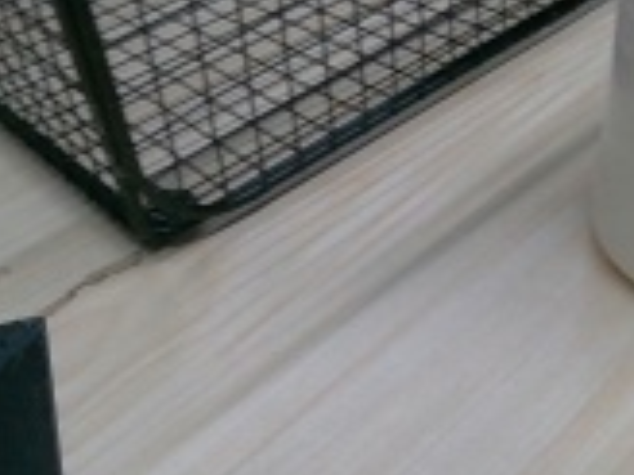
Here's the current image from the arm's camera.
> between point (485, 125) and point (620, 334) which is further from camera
Point (485, 125).
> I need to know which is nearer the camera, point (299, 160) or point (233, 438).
Point (233, 438).
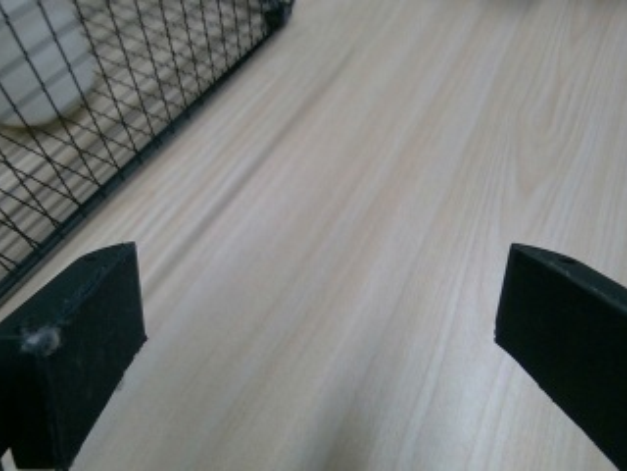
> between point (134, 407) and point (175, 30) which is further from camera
Point (175, 30).
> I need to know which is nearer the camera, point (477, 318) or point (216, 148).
Point (477, 318).
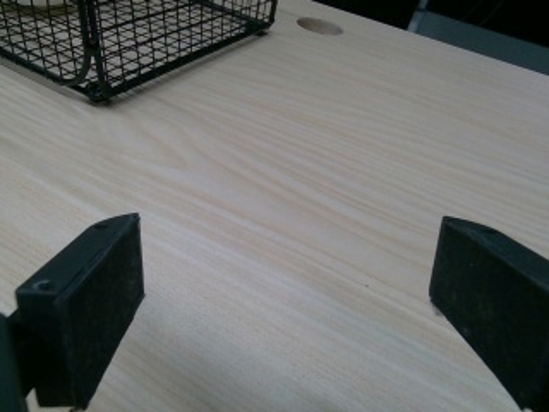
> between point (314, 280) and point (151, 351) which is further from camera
Point (314, 280).
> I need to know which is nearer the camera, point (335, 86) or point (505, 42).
Point (335, 86).
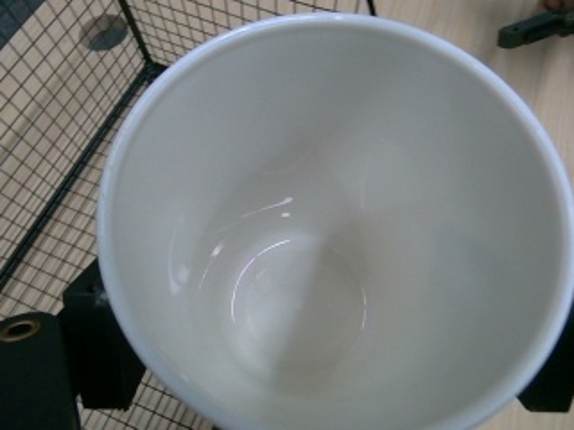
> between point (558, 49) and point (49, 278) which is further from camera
Point (558, 49).
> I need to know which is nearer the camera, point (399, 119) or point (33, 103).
Point (399, 119).
